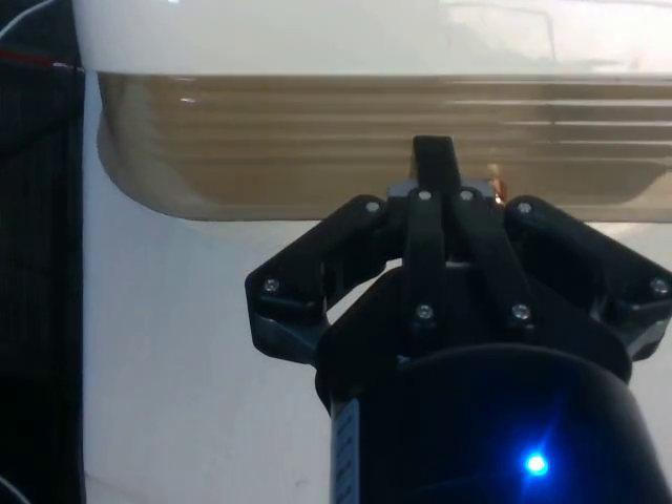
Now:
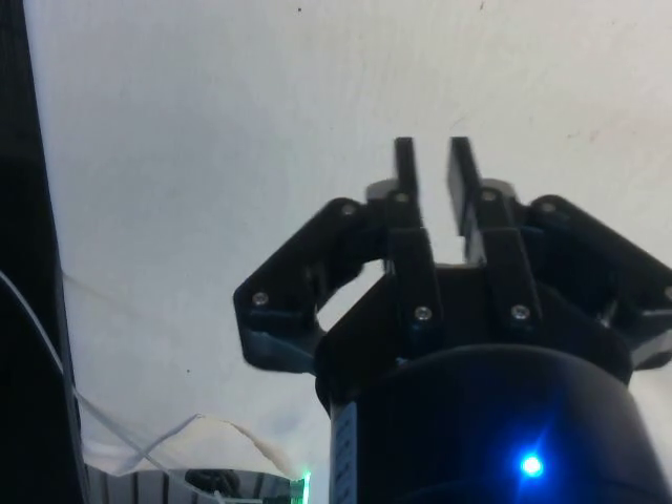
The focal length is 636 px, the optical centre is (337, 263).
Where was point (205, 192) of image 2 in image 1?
[211, 432]
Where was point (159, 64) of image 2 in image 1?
[183, 339]
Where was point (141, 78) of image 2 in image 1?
[168, 349]
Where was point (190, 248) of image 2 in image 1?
[195, 478]
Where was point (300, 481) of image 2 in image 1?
out of view
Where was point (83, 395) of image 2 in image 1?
out of view
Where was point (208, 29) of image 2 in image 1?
[222, 316]
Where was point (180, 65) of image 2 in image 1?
[199, 340]
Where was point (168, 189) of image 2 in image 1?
[181, 430]
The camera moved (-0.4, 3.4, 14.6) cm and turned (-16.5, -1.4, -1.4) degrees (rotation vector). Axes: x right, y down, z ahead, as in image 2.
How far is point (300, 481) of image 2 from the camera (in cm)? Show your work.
Match in image 1: out of view, so can't triangulate
Depth by eye ≈ 80.5 cm
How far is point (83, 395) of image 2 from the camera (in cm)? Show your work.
Match in image 1: out of view, so can't triangulate
Depth by eye ≈ 72.0 cm
